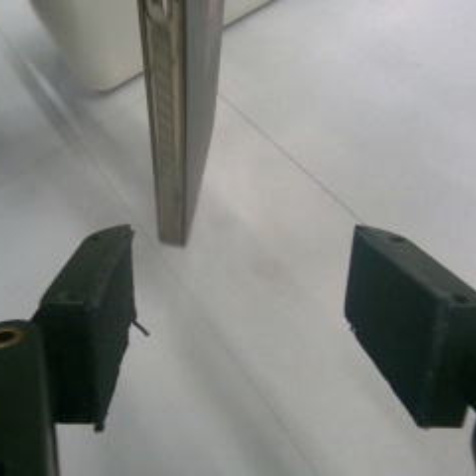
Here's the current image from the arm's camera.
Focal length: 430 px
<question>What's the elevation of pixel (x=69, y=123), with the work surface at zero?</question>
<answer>Its height is 0.000 m.</answer>
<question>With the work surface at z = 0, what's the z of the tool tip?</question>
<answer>The tips are 0.096 m up.</answer>
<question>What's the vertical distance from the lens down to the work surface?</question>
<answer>The camera is at 0.197 m.</answer>
